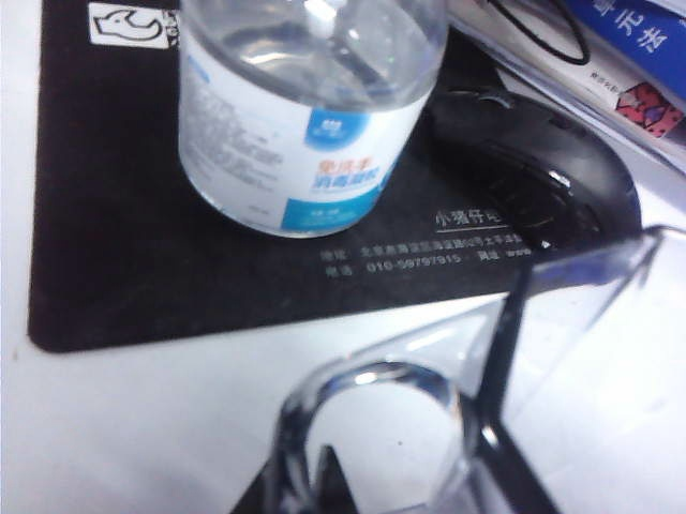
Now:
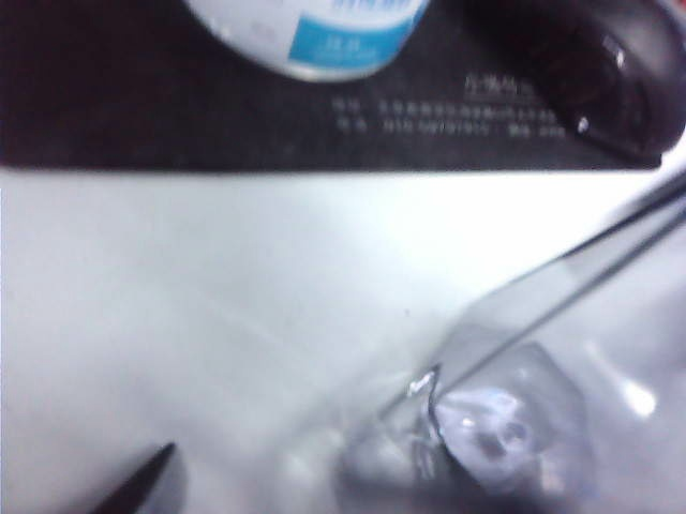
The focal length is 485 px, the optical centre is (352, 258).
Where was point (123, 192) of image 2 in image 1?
[147, 360]
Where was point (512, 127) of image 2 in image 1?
[481, 254]
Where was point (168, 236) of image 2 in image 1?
[185, 395]
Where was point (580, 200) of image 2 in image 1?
[551, 313]
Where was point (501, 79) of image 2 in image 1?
[467, 213]
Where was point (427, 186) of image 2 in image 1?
[409, 318]
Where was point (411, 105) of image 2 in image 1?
[389, 247]
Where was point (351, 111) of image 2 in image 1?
[337, 261]
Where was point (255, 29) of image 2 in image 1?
[252, 210]
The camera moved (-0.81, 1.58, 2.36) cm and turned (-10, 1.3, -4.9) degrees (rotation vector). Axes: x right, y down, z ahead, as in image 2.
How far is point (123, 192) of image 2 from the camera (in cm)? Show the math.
In image 1: (147, 360)
Lens distortion: small
Corrected for the turn = (147, 360) rotated by (10, -1.3, 4.9) degrees = (133, 256)
Disparity in y = 256 − 192 = 64 px
Pixels from centre = 256 − 258 = -2 px
Depth = (focal length × move down − pixels from centre × move ahead) ÷ disparity = (485 × 1.58 − (-2) × 2.36) ÷ 64 = (766.3 − (-4.72)) ÷ 64 = 771.02 ÷ 64 = 12.0 cm
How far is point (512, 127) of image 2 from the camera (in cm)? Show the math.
In image 1: (481, 254)
Lens distortion: small
Corrected for the turn = (481, 254) rotated by (10, -1.3, 4.9) degrees = (475, 180)
Disparity in y = 180 − 127 = 53 px
Pixels from centre = 180 − 258 = -78 px
Depth = (focal length × move down − pixels from centre × move ahead) ÷ disparity = (485 × 1.58 − (-78) × 2.36) ÷ 53 = (766.3 − (-184.08)) ÷ 53 = 950.38 ÷ 53 = 17.9 cm
